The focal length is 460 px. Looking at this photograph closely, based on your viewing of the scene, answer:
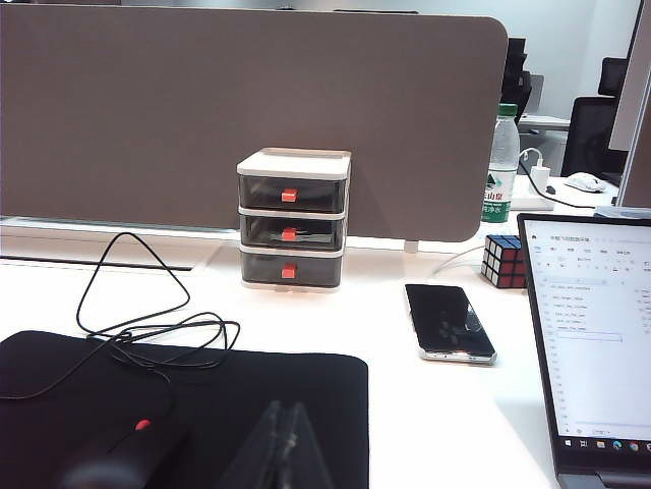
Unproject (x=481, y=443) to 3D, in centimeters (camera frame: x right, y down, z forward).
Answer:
(11.3, 15.1, 35.1)

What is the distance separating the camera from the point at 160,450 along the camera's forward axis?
0.302m

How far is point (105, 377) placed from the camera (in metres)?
0.402

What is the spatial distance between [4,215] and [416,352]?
72.0 cm

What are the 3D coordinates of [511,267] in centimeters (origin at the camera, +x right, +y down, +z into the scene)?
(23.2, 3.2, 60.0)

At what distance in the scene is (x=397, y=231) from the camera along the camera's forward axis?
28.33 inches

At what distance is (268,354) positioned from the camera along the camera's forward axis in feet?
1.456

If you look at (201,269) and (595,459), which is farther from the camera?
(201,269)

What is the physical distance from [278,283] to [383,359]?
192 millimetres

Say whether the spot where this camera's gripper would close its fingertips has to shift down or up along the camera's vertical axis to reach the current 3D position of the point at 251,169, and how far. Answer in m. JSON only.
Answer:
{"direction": "up", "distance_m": 0.123}

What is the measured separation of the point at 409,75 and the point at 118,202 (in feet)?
1.609

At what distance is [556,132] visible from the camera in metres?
3.247

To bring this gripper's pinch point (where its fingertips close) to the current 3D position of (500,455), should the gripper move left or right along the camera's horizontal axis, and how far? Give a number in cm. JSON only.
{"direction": "right", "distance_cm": 13.3}

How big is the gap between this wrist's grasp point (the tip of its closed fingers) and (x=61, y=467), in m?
0.265

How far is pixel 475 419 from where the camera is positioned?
376mm

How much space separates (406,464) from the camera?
33.0cm

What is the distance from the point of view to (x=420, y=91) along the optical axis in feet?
2.110

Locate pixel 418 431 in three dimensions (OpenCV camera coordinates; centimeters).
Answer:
(6.8, 14.6, 36.0)

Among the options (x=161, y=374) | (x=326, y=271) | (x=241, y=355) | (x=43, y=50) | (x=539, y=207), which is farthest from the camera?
(x=539, y=207)

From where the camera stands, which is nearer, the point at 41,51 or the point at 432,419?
the point at 432,419

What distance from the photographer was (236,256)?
27.13 inches

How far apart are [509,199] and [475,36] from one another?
33.1 cm

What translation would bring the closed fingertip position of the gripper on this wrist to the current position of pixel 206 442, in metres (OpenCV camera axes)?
(-0.081, 0.107, 0.240)

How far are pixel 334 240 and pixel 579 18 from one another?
12.067 feet

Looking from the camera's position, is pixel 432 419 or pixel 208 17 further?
pixel 208 17

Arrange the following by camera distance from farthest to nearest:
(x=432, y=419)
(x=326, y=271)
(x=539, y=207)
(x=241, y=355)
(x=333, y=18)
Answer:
1. (x=539, y=207)
2. (x=333, y=18)
3. (x=326, y=271)
4. (x=241, y=355)
5. (x=432, y=419)

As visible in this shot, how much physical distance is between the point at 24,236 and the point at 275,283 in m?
0.444
